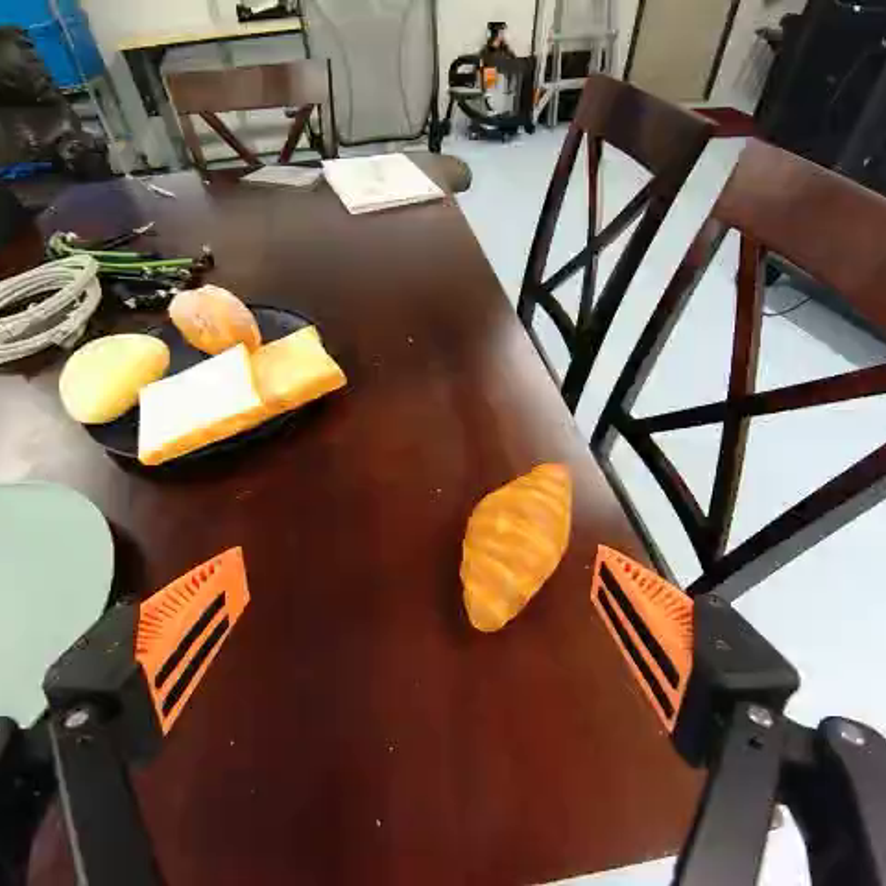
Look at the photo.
the croissant at (519, 526), width
Round it. Say it as you would aloud. six centimetres
Give me the direct distance from the croissant at (519, 526) to the black plate at (117, 434). Round it. Say it as you would aloud. thirty-eight centimetres
Estimate the distance between the camera and the black plate. Round it. Say it as you would aloud. forty-one centimetres
How far does the camera sit from the croissant at (519, 526)? Round it. Say it as you would aloud. twenty-nine centimetres
